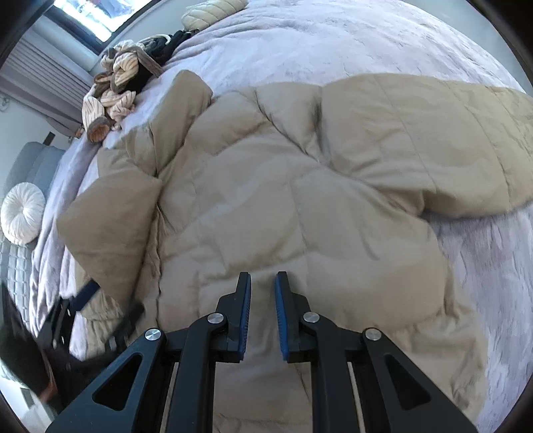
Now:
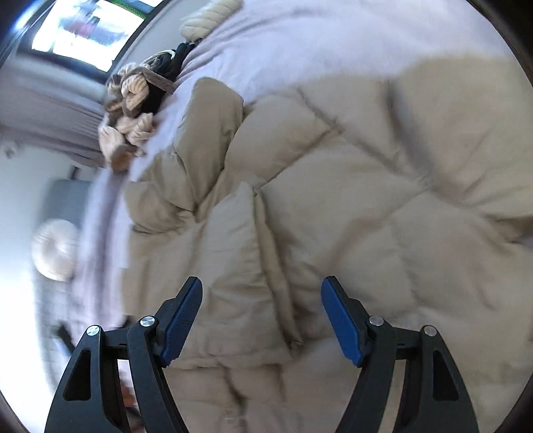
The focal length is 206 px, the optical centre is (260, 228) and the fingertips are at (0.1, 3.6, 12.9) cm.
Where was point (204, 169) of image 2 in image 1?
[167, 144]
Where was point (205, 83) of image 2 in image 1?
[184, 75]
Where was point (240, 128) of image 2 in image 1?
[202, 115]
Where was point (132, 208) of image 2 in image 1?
[102, 169]
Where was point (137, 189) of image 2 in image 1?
[110, 155]
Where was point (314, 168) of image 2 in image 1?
[246, 148]
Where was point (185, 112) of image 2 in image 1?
[163, 96]
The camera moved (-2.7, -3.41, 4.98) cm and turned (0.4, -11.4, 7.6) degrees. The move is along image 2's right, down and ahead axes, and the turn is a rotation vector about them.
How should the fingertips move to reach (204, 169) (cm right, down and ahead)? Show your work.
In image 1: (167, 144)
Lens distortion: too large to triangulate
Estimated depth ≈ 20.2 cm
Right of the camera ≈ -5.9 cm
Down from the camera ≈ -6.1 cm
Offset = (right, down, depth) - fingertips = (-5.9, -6.1, 20.2) - (0.1, 3.6, 12.9) = (-6.0, -9.7, 7.3) cm
Between the fingers? no
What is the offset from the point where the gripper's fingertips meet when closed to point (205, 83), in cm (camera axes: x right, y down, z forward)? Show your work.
In image 1: (184, 75)
Lens distortion: too large to triangulate
Estimated depth ≈ 18.6 cm
Right of the camera ≈ -6.4 cm
Down from the camera ≈ -16.5 cm
Offset = (right, down, depth) - fingertips = (-6.4, -16.5, 18.6) - (0.1, 3.6, 12.9) = (-6.5, -20.1, 5.7) cm
Between the fingers? no
